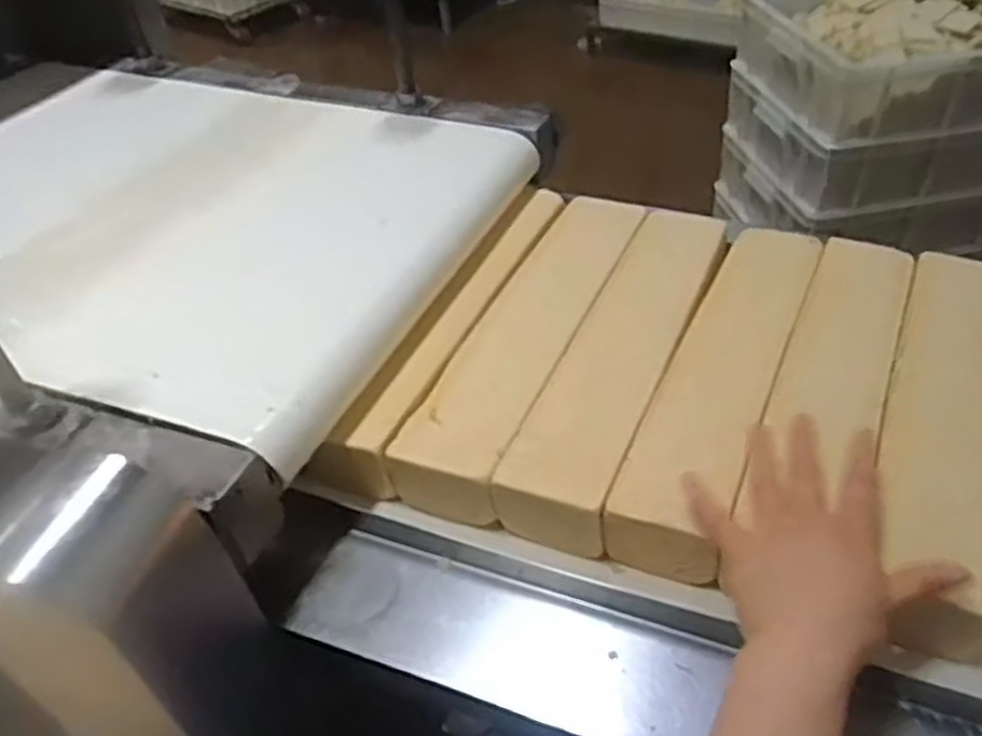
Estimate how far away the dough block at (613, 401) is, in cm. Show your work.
Edges: (670, 210), (536, 543)
Real size ≈ 28.7 cm
Apparent size = √((670 - 536)² + (543 - 210)²) = 359 px
Focal length ≈ 820 px
Distance from the camera = focal length · real size / apparent size = 820 · 28.7 / 359 = 65.6 cm
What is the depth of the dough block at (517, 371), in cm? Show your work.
Edges: (585, 196), (428, 513)
Real size ≈ 29.1 cm
Apparent size = √((585 - 428)² + (513 - 196)²) = 354 px
Distance from the camera = focal length · real size / apparent size = 820 · 29.1 / 354 = 67.4 cm
